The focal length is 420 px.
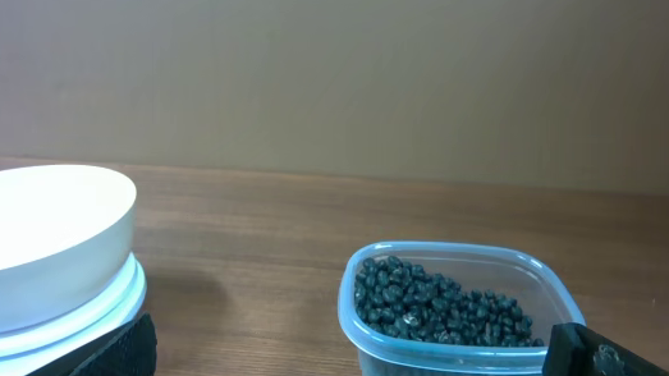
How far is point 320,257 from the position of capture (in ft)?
1.464

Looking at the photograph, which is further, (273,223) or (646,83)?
(646,83)

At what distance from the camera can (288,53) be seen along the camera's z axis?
1.880ft

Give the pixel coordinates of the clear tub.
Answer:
(466,357)

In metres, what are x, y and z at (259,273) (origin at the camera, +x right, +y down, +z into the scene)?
(-0.075, 0.085, 0.419)

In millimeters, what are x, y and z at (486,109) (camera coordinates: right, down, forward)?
(218, -112, 582)

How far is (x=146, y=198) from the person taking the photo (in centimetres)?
55.6

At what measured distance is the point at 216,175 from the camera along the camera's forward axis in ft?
2.066

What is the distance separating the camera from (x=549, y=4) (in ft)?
1.697

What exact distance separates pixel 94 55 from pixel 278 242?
15.39 inches

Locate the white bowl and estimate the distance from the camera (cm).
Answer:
(30, 228), 38.0 cm

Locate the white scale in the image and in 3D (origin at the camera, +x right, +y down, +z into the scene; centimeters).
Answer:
(56, 331), at (-19.2, 10.0, 29.5)

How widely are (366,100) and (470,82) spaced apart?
0.147m

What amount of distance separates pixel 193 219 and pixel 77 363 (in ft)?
1.506

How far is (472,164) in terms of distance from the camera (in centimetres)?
61.9

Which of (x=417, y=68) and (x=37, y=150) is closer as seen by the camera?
(x=417, y=68)

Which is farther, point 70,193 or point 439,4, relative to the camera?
point 439,4

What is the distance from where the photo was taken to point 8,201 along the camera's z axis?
37.1 centimetres

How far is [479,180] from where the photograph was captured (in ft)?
2.066

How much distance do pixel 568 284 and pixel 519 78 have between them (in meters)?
0.292
